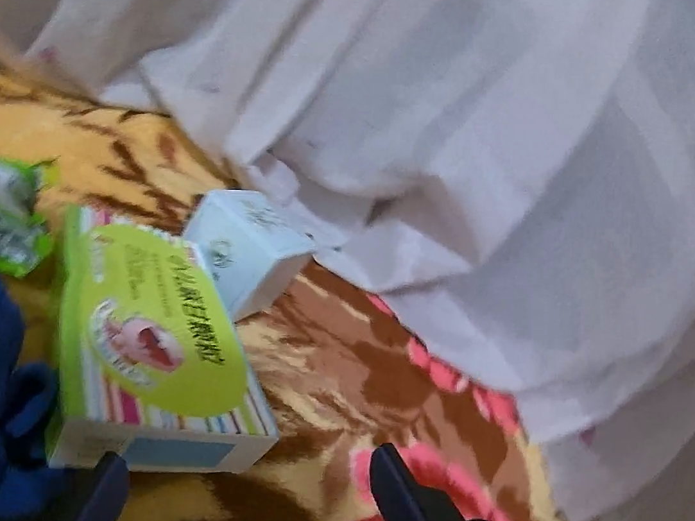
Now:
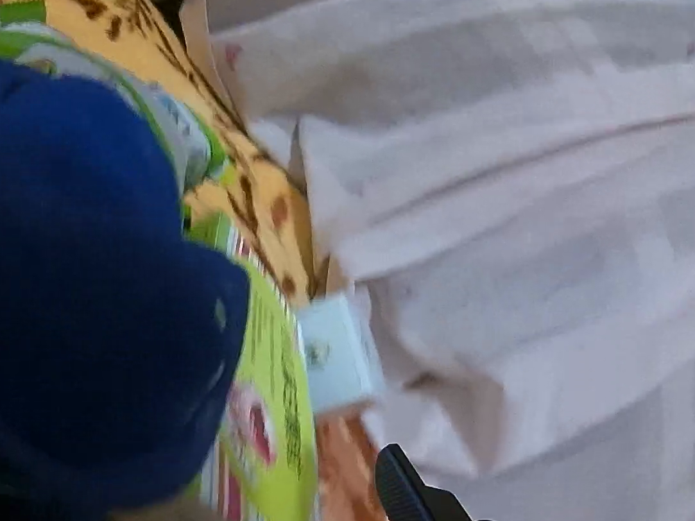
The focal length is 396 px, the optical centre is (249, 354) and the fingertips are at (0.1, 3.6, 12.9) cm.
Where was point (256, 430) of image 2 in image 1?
[149, 347]
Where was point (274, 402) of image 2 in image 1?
[172, 317]
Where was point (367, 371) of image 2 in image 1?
[271, 243]
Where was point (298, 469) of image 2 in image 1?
[218, 359]
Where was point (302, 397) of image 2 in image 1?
[210, 298]
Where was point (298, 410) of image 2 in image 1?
[207, 310]
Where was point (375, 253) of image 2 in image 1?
[257, 130]
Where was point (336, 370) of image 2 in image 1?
[242, 257]
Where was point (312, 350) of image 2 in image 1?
[214, 253]
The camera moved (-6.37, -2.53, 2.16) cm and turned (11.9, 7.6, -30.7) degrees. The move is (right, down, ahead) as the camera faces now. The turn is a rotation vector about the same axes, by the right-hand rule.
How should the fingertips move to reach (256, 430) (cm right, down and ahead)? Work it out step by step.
In image 1: (149, 347)
Lens distortion: small
Corrected for the turn = (149, 347) rotated by (-11.9, -7.6, 30.7) degrees = (89, 360)
Disparity in x = 89 - 256 = -167 px
Pixels from centre = 89 - 249 = -160 px
Depth = (focal length * move right - pixels from centre * move ahead) / disparity = (396 * (-6.37) - (-160) * 2.16) / (-167) = (-2522.52 - (-345.6)) / (-167) = -2176.92 / (-167) = 13.0 cm
Right of the camera = (x - centre x) * depth / focal length = (256 - 249) * 13.0 / 396 = 0.2 cm
Down from the camera = (y - centre y) * depth / focal length = (430 - 354) * 13.0 / 396 = 2.5 cm
From the fingertips = (right, down, depth) - fingertips = (0.2, 2.5, 13.0) - (0.1, 3.6, 12.9) = (0.1, -1.1, 0.1) cm
Between the fingers? maybe
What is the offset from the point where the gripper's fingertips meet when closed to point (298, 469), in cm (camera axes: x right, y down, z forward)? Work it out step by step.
In image 1: (218, 359)
Lens distortion: small
Corrected for the turn = (218, 359) rotated by (-11.9, -7.6, 30.7) degrees = (145, 408)
Disparity in x = 145 - 298 = -153 px
Pixels from centre = 145 - 249 = -104 px
Depth = (focal length * move right - pixels from centre * move ahead) / disparity = (396 * (-6.37) - (-104) * 2.16) / (-153) = (-2522.52 - (-224.64)) / (-153) = -2297.88 / (-153) = 15.0 cm
Right of the camera ~ 1.9 cm
Down from the camera ~ 4.6 cm
From the fingertips = (right, down, depth) - fingertips = (1.9, 4.6, 15.0) - (0.1, 3.6, 12.9) = (1.8, 1.0, 2.1) cm
Between the fingers? no
